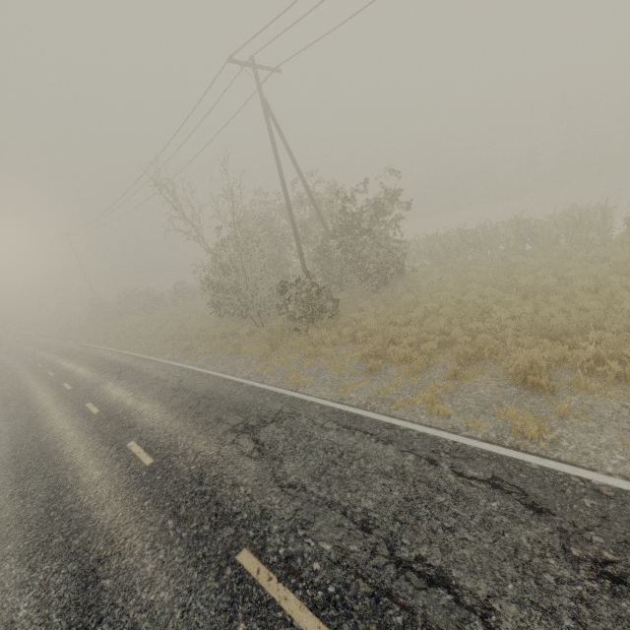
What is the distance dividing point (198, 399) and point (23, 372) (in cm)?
2256

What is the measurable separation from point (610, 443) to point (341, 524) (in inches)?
175

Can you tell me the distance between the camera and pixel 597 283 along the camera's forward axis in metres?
9.86

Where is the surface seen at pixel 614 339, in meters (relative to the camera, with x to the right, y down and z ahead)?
(6.29, 0.51, 6.61)

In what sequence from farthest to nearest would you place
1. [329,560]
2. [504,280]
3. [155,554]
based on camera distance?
[504,280]
[155,554]
[329,560]

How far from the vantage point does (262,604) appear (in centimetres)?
401

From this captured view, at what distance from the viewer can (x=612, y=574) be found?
11.0 feet

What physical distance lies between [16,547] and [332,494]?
21.9 feet

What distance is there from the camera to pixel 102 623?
441 centimetres

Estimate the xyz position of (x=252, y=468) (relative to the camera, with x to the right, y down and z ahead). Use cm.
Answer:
(-128, 314, 647)

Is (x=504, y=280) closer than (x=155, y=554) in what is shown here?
No

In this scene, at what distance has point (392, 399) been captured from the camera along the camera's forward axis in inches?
304

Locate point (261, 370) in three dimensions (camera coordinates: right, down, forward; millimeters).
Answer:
(-1963, 2035, 11523)

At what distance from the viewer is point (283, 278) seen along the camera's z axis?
1941 cm

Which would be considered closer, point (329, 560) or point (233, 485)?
point (329, 560)

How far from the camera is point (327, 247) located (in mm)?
18344

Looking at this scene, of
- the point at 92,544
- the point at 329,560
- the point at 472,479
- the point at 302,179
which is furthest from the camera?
the point at 302,179

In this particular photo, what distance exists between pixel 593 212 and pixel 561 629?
1807 cm

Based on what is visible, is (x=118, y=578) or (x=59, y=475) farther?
(x=59, y=475)

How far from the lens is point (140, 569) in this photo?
16.5 ft
